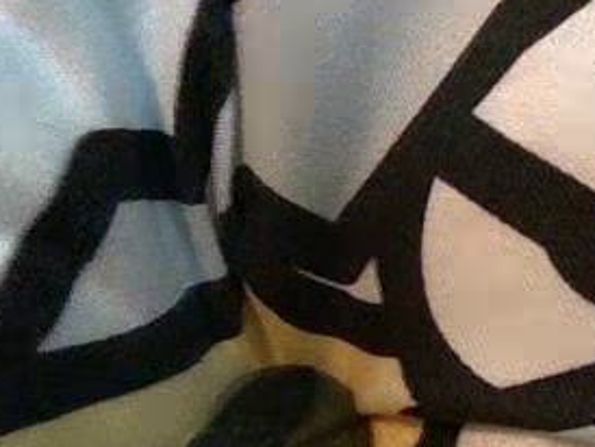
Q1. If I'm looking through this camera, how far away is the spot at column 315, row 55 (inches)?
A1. approx. 3.4 in

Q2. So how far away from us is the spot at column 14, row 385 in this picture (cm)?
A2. approx. 8.2 cm

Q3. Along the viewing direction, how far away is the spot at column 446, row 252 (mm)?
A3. approx. 84 mm

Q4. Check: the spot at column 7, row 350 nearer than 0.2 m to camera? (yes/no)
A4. yes

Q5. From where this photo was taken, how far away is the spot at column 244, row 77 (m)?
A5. approx. 0.090 m

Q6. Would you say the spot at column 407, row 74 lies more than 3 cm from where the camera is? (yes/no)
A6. yes

